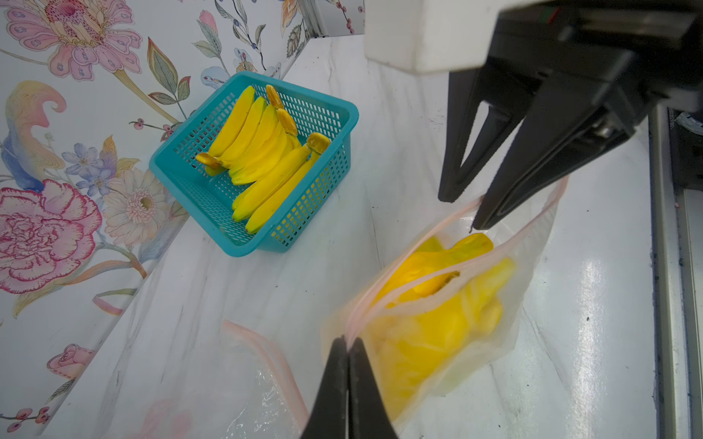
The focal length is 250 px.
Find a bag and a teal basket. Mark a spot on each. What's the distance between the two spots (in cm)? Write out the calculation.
Bag: at (230, 395), depth ≈ 32.7 cm
Teal basket: at (320, 113), depth ≈ 41.5 cm
Offset in the image plane ≈ 39.9 cm
Depth offset = 41.5 − 32.7 = 8.8 cm
Total distance = √(offset in the image plane² + depth offset²) = √(39.9² + 8.8²) = 40.9 cm
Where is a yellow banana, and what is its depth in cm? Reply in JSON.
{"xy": [230, 130], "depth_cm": 49.3}
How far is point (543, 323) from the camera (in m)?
0.267
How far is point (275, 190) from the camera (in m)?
0.392
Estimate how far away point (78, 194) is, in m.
0.395
